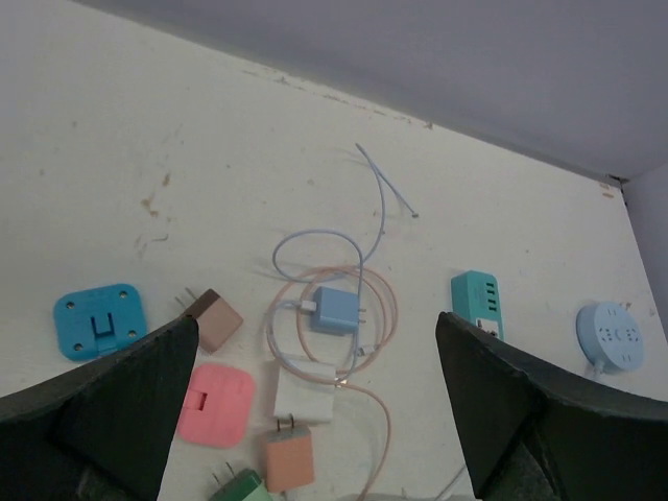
Please verify whether the lens is less than 20 cm from the pink adapter at (214, 403).
no
Is point (447, 254) farther from the camera than the orange plug at (289, 459)?
yes
closest to cam between the round blue socket at (616, 336) and the blue charger at (336, 309)?
the blue charger
Okay, the white adapter at (305, 391) versus point (373, 56): which one's closer to the camera?
the white adapter at (305, 391)
Please compute the straight-line distance between the pink adapter at (214, 403) and the blue flat adapter at (99, 320). In centimetres, please.
11.8 cm
What is the direct line distance between the orange plug at (289, 459) and the round blue socket at (616, 336) in centimetres?
49.5 cm
what's the real distance the white adapter at (305, 391) to the brown plug at (214, 318)
In centimetres, please.
10.5 cm
Estimate, in the real 3D scene, the distance from the blue charger at (336, 309) to point (447, 254). In centimetres, please.
19.9 cm
